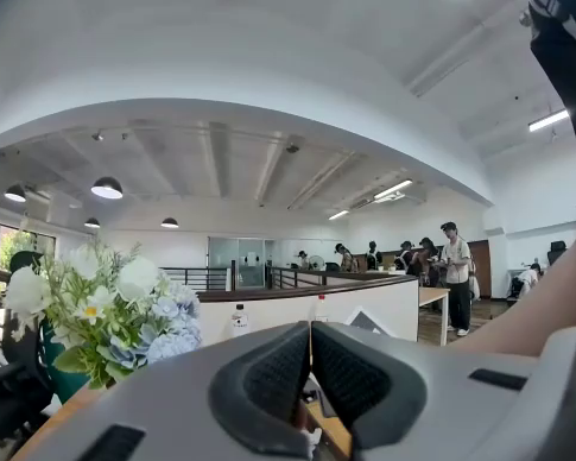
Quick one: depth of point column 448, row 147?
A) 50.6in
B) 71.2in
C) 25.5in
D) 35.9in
B

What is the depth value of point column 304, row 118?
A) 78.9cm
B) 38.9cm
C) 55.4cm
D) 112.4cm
D

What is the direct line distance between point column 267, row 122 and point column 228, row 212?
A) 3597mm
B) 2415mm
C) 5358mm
C

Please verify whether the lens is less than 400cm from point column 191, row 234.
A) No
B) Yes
A

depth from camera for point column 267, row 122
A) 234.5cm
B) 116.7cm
B

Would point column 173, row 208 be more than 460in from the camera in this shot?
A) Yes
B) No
B

